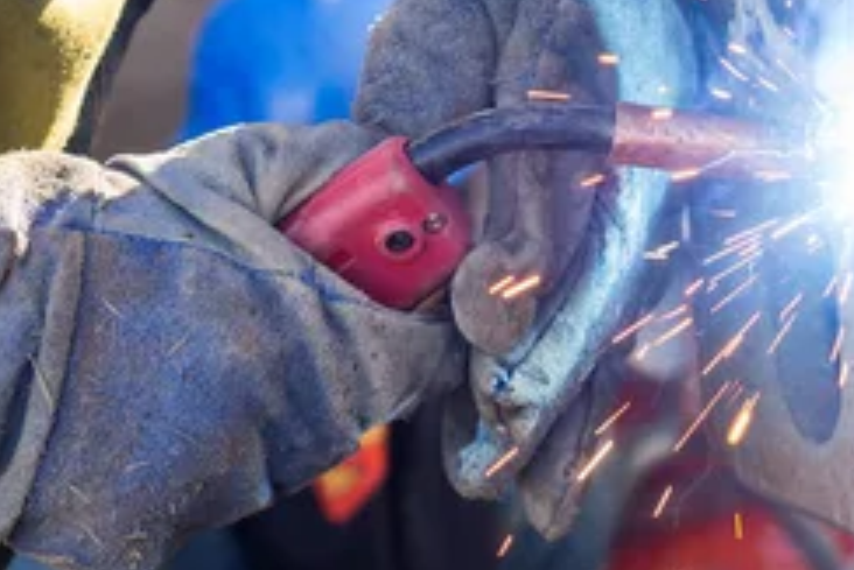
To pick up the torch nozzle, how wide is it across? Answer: ~2.2 cm.
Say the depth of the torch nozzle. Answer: ~109.5 cm.
